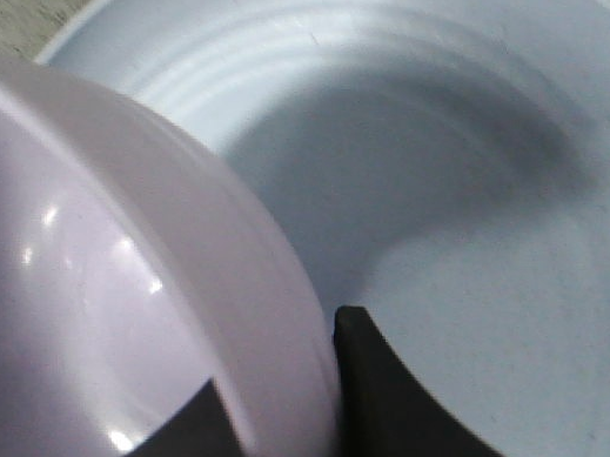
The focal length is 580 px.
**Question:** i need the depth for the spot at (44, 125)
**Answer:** The depth is 7.0 cm.

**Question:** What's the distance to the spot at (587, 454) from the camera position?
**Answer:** Maybe 13.3 cm.

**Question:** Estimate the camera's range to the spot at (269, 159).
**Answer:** Roughly 16.0 cm from the viewpoint.

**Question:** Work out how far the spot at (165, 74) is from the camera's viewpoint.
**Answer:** 16.2 cm.

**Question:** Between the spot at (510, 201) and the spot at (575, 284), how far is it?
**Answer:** roughly 2.3 cm

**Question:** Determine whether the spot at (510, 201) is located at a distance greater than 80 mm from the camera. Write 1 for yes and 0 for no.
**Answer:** 1

